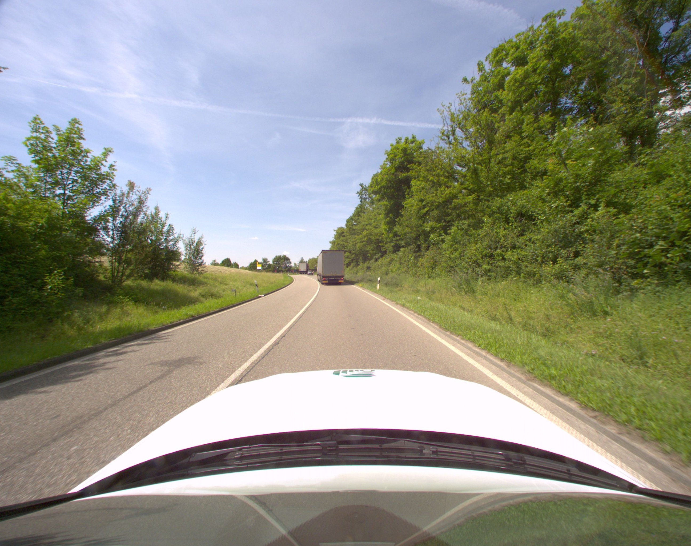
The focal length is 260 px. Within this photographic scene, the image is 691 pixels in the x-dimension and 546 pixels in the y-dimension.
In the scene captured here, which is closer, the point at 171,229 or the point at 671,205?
the point at 671,205

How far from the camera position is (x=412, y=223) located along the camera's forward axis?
23447 millimetres

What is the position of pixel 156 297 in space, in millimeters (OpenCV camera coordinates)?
(-9137, 1213, 12165)

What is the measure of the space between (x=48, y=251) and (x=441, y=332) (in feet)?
43.0

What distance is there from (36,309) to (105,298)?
8.37ft

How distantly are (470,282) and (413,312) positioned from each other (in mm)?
3110

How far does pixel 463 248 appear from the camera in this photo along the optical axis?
45.9 feet

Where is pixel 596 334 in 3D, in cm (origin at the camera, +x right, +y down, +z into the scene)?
(460, 117, 483)

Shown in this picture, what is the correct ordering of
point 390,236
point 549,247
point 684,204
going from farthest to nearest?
point 390,236
point 549,247
point 684,204

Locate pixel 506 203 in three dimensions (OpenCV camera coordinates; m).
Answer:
(7.21, -3.12, 11.95)

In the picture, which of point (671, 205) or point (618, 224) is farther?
point (618, 224)

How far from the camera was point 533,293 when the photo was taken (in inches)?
291

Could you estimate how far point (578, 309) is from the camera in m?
5.69

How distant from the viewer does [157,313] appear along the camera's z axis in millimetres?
9506

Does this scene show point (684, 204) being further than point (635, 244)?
No

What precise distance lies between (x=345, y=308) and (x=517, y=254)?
6668 mm

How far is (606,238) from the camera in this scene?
6.22 metres

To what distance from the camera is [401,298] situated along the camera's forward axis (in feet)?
39.0

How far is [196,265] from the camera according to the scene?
811 inches

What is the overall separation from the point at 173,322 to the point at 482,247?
1197 cm

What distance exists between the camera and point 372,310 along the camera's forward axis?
9986 mm

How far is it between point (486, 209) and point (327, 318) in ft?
30.6

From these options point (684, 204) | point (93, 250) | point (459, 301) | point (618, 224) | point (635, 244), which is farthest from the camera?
point (93, 250)
